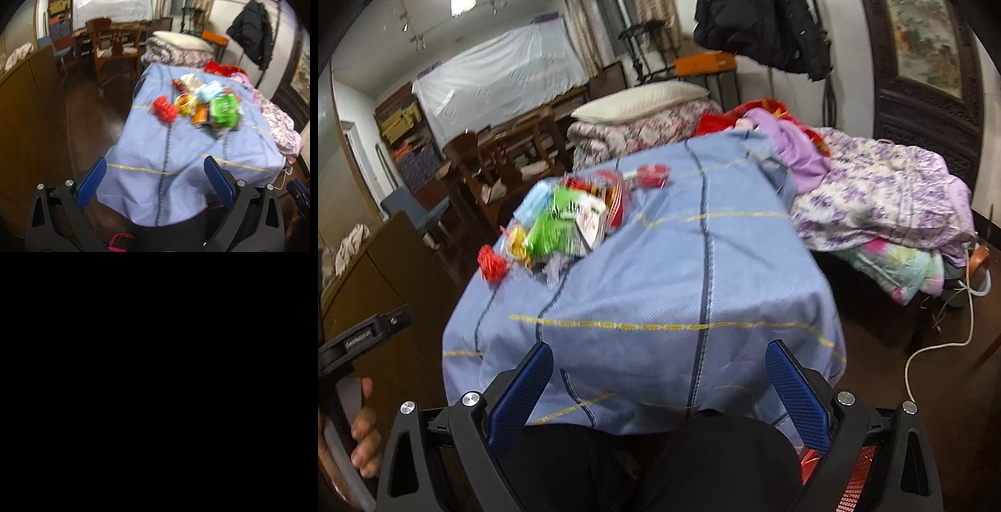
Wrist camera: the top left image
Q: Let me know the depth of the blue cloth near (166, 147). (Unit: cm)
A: 22.7
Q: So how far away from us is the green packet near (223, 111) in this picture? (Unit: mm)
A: 230
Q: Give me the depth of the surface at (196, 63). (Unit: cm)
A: 107.1
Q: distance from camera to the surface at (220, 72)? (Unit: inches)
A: 38.1
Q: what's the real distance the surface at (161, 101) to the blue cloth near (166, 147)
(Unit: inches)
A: 3.9
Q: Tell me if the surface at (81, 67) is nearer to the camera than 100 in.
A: yes
